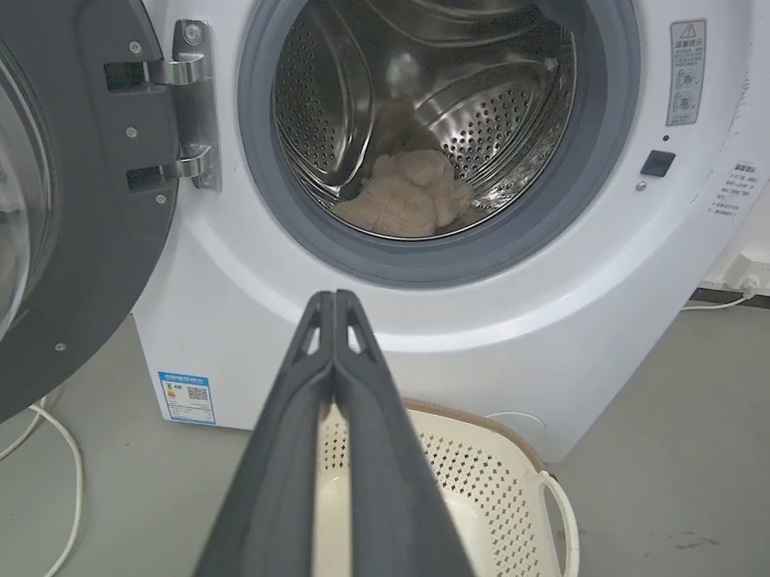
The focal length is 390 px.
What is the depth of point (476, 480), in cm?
53.2
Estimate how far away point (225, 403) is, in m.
0.55
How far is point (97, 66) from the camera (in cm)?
25.3
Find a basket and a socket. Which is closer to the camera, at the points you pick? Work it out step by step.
Basket: pixel (495, 478), depth: about 50.9 cm
Socket: pixel (751, 265), depth: about 92.9 cm
Compare the depths: 50.9 < 92.9
Closer: basket
